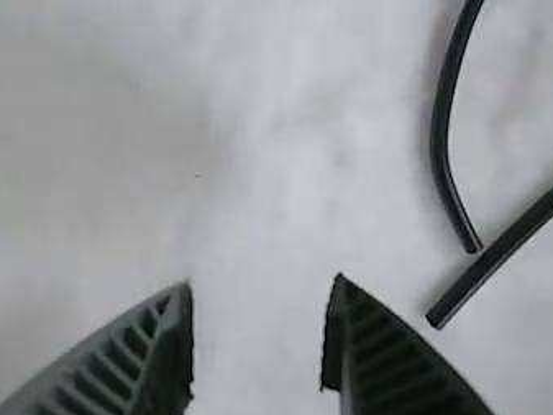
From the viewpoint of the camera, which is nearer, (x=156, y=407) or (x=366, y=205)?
(x=156, y=407)

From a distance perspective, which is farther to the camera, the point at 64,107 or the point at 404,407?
the point at 64,107

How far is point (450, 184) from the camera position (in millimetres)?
154

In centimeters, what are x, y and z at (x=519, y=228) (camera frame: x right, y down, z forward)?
(5.1, 0.4, 15.8)

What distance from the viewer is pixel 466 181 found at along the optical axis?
0.158 meters

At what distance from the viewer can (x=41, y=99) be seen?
15.7 centimetres

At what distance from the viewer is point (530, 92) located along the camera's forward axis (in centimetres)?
15.5

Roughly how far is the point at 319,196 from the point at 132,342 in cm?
6.0

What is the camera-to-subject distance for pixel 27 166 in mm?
160

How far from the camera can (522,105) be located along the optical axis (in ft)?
0.510

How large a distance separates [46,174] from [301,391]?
73 millimetres

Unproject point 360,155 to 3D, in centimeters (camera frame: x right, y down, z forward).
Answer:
(1.8, -1.1, 15.8)

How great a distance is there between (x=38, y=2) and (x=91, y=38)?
0.014m

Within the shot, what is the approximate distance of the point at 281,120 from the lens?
157 millimetres

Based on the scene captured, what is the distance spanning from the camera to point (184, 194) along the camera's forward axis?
16.0 centimetres

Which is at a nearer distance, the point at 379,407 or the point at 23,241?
the point at 379,407

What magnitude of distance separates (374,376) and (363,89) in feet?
0.229

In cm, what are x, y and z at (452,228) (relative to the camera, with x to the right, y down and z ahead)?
(3.7, 0.4, 15.9)

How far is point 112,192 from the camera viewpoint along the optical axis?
6.30 inches

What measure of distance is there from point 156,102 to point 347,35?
0.140ft
